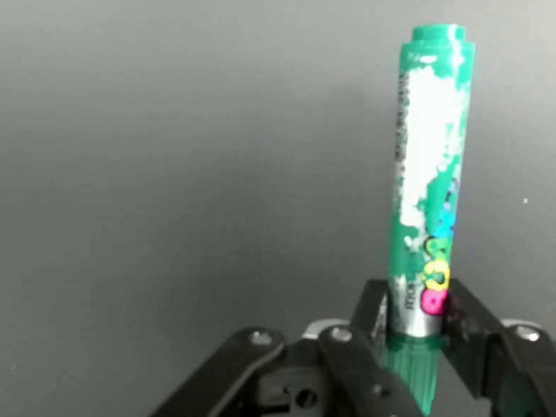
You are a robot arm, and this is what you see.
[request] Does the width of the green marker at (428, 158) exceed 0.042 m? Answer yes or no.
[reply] no
